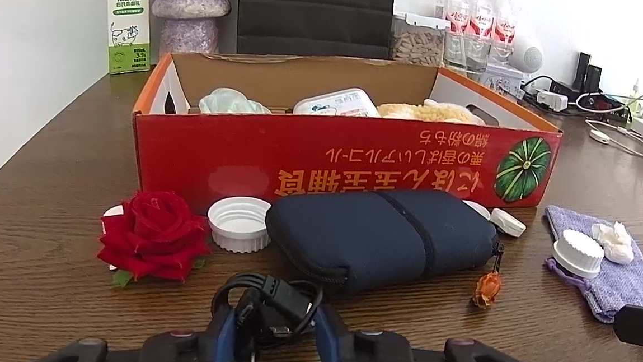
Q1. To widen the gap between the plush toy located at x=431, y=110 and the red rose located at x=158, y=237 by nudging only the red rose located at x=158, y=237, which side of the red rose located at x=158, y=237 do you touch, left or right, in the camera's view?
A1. Right

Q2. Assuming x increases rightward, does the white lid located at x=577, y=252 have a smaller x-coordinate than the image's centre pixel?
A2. No

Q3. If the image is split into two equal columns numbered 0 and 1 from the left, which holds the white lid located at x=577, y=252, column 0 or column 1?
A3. Column 1

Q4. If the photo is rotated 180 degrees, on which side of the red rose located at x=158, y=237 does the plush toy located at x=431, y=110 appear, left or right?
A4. Left

